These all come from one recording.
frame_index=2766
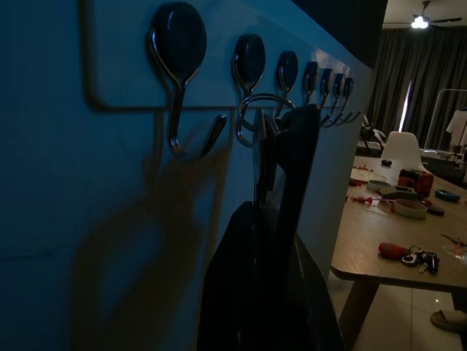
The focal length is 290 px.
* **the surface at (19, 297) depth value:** 3 inches
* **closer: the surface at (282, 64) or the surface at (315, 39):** The surface at (282, 64)
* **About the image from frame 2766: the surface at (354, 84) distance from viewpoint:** 13 inches
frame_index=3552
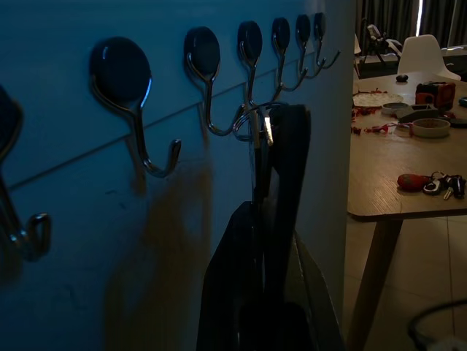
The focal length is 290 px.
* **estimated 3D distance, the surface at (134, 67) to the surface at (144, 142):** 1 inch
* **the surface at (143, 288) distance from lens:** 5 inches
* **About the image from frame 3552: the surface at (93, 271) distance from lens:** 4 inches
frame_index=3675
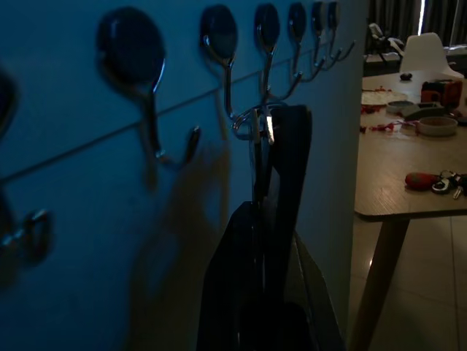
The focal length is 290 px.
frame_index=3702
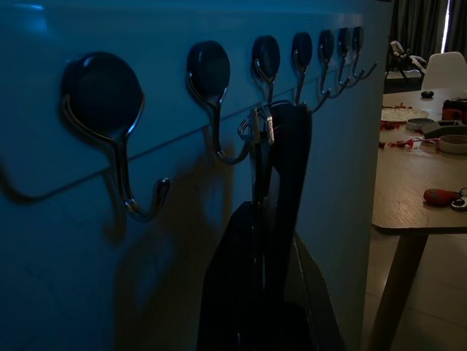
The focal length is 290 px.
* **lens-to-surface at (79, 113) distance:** 3 inches
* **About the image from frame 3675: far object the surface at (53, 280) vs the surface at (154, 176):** The surface at (154, 176)
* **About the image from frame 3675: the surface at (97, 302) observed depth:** 3 inches
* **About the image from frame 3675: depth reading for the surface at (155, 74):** 3 inches
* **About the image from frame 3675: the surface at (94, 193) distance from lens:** 3 inches
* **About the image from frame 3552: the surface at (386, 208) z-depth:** 20 inches
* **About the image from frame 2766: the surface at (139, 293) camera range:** 4 inches
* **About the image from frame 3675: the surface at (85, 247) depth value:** 3 inches
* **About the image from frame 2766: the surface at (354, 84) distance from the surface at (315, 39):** 6 inches
